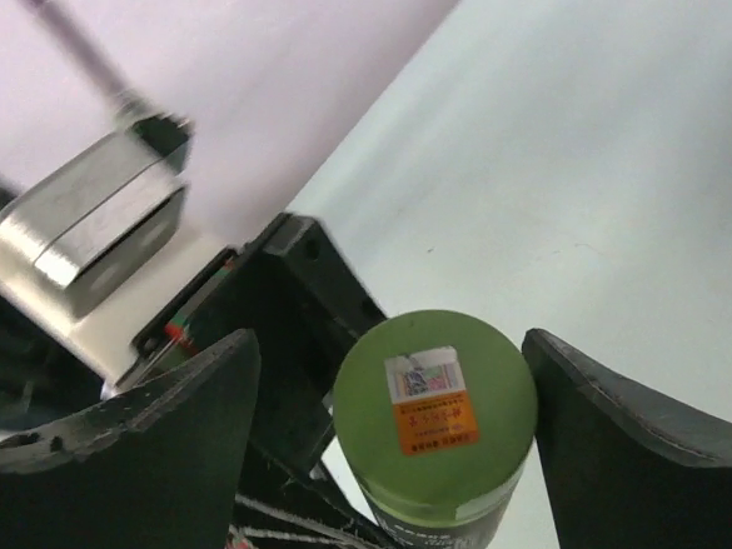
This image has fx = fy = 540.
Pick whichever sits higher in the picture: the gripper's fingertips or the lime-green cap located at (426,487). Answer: The gripper's fingertips
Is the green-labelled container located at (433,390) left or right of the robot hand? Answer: Right
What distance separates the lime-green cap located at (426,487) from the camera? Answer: About 11.6 centimeters
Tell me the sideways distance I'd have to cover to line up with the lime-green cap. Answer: Right by 0.8 centimeters
